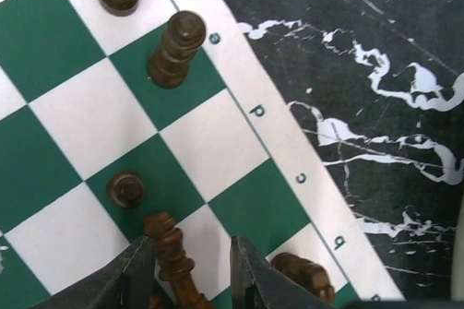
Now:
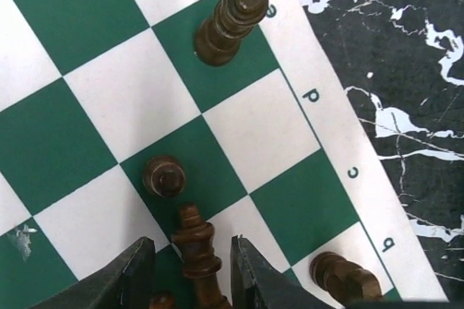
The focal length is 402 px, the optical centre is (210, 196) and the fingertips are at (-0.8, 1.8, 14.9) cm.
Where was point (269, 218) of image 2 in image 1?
[227, 223]
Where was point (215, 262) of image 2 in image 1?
[188, 263]
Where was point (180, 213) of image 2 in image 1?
[148, 221]
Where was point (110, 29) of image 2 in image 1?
[70, 60]
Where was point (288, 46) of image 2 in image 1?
[233, 68]
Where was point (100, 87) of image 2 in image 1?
[62, 112]
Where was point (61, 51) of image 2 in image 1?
[25, 81]
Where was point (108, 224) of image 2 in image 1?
[76, 238]
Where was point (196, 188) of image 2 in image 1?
[158, 199]
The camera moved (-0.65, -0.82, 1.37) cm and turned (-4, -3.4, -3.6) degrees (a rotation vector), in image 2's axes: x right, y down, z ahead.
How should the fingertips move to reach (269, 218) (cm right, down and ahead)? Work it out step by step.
In image 1: (227, 223)
Lens distortion: small
Corrected for the turn = (227, 223) rotated by (4, 3.4, 3.6) degrees = (250, 197)
Parallax in y = 197 - 218 = -21 px
Pixels from centre = 197 - 196 = 1 px
Depth = (focal length · move down - pixels from centre · move ahead) / parallax = (402 · (-0.82) - 1 · 1.37) / (-21) = (-329.64 - 1.37) / (-21) = -331.01 / (-21) = 15.8 cm
Right of the camera = (x - centre x) · depth / focal length = (269 - 210) · 15.8 / 402 = 2.3 cm
Down from the camera = (y - centre y) · depth / focal length = (218 - 196) · 15.8 / 402 = 0.9 cm
Offset = (right, down, depth) - fingertips = (2.3, 0.9, 15.8) - (-0.8, 1.8, 14.9) = (3.1, -0.9, 0.9) cm
If I closed now, would that point be between the fingertips? maybe
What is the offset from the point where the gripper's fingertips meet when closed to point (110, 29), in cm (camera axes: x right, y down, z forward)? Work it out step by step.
In image 1: (70, 60)
Lens distortion: small
Corrected for the turn = (70, 60) rotated by (4, 3.4, 3.6) degrees = (103, 23)
Parallax in x = 103 - 110 = -7 px, too small to triangulate
Depth ≈ 14.4 cm
Right of the camera = (x - centre x) · depth / focal length = (110 - 210) · 14.4 / 402 = -3.6 cm
Down from the camera = (y - centre y) · depth / focal length = (29 - 196) · 14.4 / 402 = -6.0 cm
Offset = (right, down, depth) - fingertips = (-3.6, -6.0, 14.4) - (-0.8, 1.8, 14.9) = (-2.8, -7.8, -0.5) cm
If I closed now, would that point be between the fingertips? no
